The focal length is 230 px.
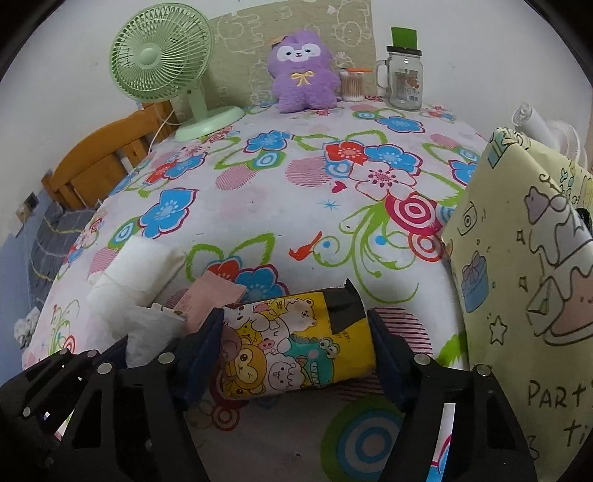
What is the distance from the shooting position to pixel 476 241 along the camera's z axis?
0.091m

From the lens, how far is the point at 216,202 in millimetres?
220

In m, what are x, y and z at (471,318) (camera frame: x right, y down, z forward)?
(0.095, 0.034, 0.092)

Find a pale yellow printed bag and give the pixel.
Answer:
(526,282)

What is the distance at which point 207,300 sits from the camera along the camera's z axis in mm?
138

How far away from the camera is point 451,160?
0.219m

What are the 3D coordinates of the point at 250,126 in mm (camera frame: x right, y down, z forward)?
(-82, -236, 370)

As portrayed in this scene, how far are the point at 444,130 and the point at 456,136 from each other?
0.026 metres

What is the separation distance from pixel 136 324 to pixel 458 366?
18.0 cm

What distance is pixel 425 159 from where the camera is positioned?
0.223 meters

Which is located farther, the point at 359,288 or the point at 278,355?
the point at 359,288

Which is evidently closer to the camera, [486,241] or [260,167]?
[486,241]

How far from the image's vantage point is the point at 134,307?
0.104 m

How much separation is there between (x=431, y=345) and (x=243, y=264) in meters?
0.135

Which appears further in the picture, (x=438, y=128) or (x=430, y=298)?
(x=438, y=128)

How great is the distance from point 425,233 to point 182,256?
19.6cm

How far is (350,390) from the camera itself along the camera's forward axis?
100mm

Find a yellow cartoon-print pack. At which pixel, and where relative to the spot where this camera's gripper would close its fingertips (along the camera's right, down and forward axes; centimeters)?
(297, 345), offset (0.0, 0.4, -3.3)

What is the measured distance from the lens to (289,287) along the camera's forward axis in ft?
0.478
